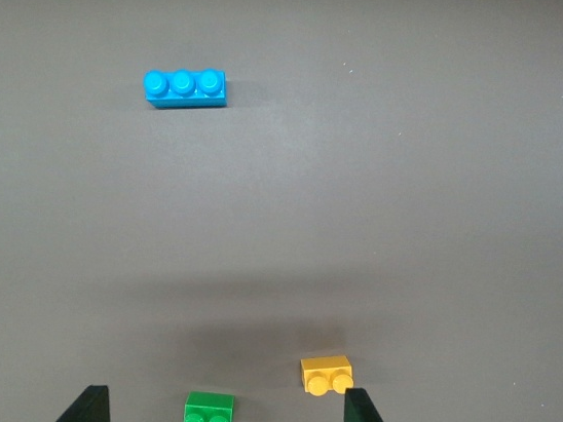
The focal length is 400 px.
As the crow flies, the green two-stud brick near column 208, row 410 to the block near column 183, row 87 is 404 mm.
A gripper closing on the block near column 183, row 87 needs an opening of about 45 mm.
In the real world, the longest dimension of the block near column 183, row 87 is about 95 mm.
